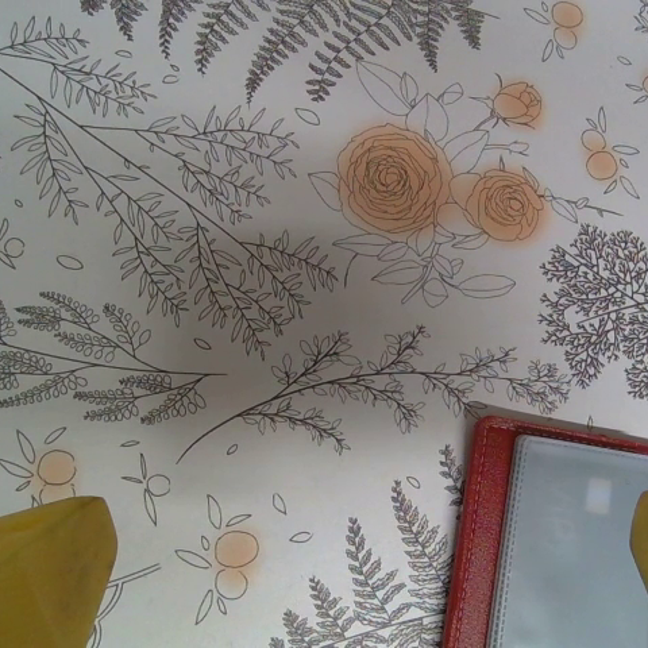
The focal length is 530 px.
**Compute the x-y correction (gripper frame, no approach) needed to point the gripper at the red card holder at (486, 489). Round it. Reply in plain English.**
Aligning the claw with the red card holder at (486, 489) in the gripper's frame takes 4 cm right and 5 cm down.

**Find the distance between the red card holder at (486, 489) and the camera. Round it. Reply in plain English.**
The camera is 17 cm from the red card holder.

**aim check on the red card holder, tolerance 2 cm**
no

